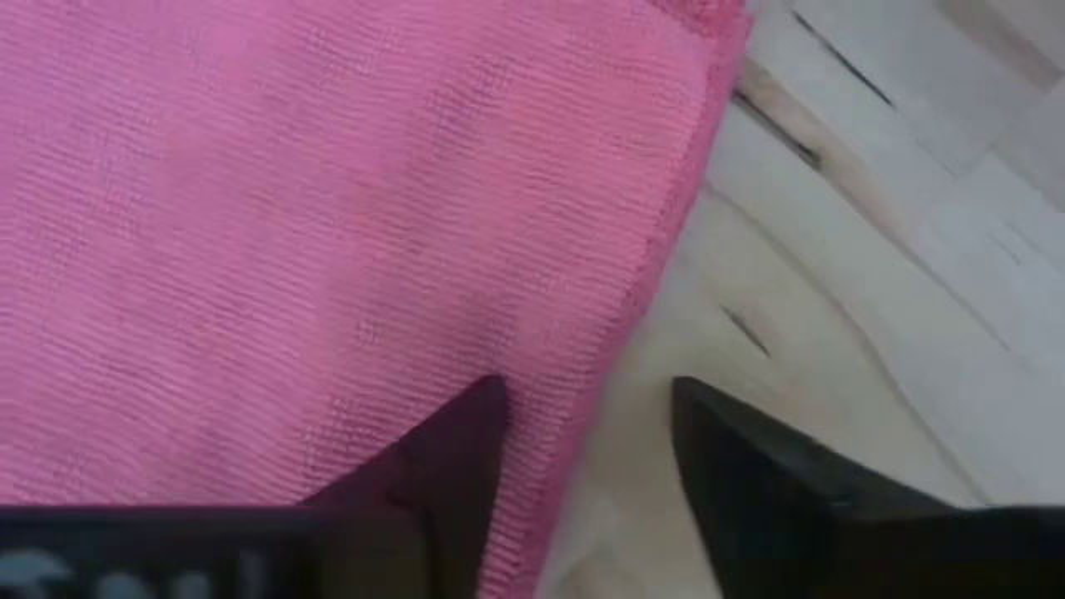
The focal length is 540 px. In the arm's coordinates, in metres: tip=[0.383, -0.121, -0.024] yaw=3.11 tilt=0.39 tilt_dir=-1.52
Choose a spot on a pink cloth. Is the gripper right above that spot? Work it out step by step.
Pink cloth: at (345, 193)
Spot straight below the gripper: (587, 394)
Error right in the image ≈ -0.046 m
Error up in the image ≈ 0.039 m
Image right, in the arm's axes = (cos(yaw), sin(yaw)) = (cos(3.11), sin(3.11)) = (-1.000, 0.032)
Image up, in the arm's axes = (-sin(yaw), cos(yaw)) = (-0.032, -1.000)
Move = error right × image right + error up × image up = -0.046 × (-1.000, 0.032) + 0.039 × (-0.032, -1.000) = (0.045, -0.040) m
Target = tip + move = (0.383, -0.121) + (0.045, -0.040) = (0.428, -0.161) m
Distance to move = √(0.045² + (-0.040)²) = 0.060 m
Lined up (within 0.02 m)? 0.060 ≥ 0.02, so no
